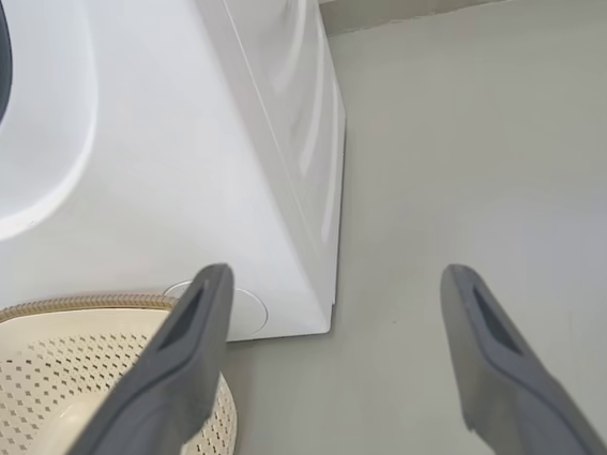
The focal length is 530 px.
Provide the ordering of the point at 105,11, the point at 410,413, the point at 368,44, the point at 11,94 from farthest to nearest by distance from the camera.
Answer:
the point at 368,44, the point at 410,413, the point at 11,94, the point at 105,11

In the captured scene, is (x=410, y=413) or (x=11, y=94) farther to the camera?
(x=410, y=413)

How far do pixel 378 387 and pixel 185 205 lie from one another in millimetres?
253

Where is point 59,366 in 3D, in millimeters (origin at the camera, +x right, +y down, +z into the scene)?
(-258, 147, 575)

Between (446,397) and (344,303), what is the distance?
0.15 m

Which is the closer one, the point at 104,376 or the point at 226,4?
the point at 226,4

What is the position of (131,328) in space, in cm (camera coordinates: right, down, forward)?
(-16.6, 9.7, 52.3)

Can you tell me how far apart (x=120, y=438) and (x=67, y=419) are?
1.963ft

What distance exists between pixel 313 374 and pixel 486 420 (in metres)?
0.48

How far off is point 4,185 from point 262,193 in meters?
0.23

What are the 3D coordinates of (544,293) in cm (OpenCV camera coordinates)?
(24.3, 6.7, 53.1)

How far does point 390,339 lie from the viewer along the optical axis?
54.6cm

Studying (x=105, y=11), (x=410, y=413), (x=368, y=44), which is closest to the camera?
(x=105, y=11)

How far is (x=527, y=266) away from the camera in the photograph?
561mm

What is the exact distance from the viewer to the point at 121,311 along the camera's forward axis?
1.673ft

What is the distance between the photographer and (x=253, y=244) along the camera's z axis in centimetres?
45.5

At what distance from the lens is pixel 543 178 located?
2.106 feet

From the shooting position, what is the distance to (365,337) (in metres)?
0.56

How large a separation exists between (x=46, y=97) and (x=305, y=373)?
348 millimetres

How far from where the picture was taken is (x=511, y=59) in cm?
84.4

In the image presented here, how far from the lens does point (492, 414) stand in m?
0.08

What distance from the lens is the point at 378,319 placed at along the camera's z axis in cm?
56.7

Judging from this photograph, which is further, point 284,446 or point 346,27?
point 346,27
